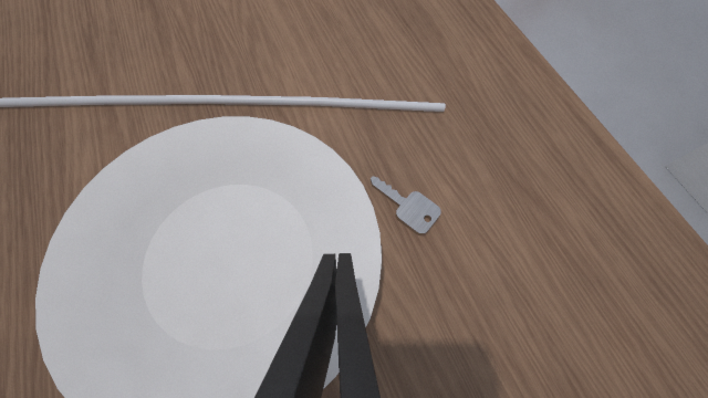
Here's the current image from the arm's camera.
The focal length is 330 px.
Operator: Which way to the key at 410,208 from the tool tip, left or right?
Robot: right
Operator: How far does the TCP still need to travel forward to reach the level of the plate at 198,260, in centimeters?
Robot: 3.3 cm
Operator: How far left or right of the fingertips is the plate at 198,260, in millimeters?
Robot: left by 69 mm
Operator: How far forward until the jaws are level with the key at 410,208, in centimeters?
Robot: 6.0 cm
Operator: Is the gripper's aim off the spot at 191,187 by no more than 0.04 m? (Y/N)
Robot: N
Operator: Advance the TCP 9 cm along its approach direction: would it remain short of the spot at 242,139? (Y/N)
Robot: N
